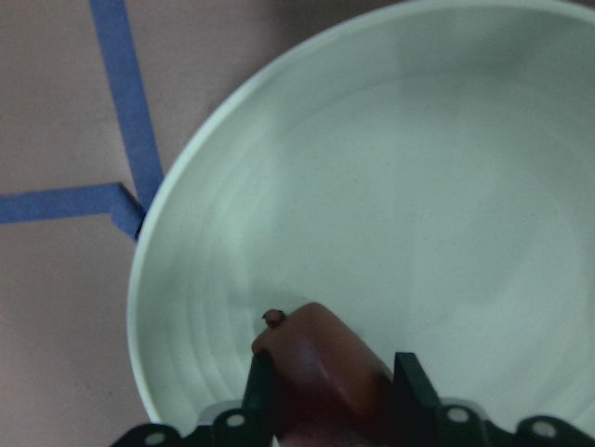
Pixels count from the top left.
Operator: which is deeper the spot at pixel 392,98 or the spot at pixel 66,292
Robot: the spot at pixel 66,292
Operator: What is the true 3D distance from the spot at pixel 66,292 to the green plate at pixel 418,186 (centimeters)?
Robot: approx. 12.9 centimeters
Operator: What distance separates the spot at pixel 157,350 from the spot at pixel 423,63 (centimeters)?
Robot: approx. 11.7 centimeters
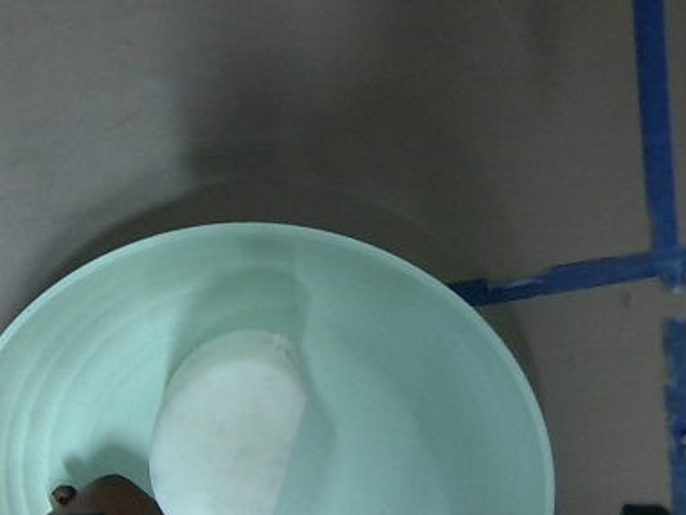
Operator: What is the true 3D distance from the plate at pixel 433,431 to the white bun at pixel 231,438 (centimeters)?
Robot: approx. 8.0 centimeters
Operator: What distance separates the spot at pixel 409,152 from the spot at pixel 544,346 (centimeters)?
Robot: approx. 8.6 centimeters
